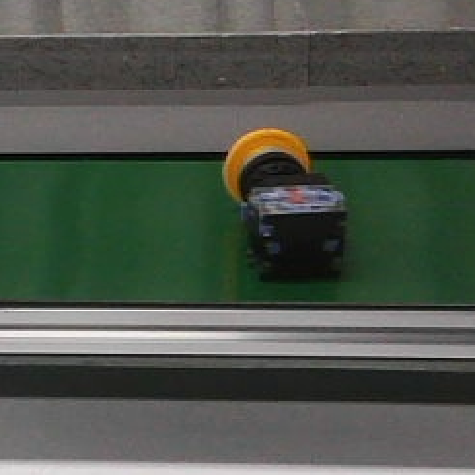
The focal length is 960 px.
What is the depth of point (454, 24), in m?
0.64
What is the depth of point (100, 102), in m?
0.69
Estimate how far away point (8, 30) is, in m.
0.65
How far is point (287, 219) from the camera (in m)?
0.36
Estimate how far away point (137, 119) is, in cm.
69.1
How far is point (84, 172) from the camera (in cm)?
47.8
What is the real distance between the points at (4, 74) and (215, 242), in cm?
31.1
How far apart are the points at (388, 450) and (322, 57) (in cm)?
33.7
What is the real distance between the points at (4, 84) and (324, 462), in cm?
39.6
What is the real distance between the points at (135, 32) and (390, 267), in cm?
33.1
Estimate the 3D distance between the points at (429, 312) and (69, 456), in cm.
15.1
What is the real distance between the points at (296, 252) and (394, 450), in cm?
9.1
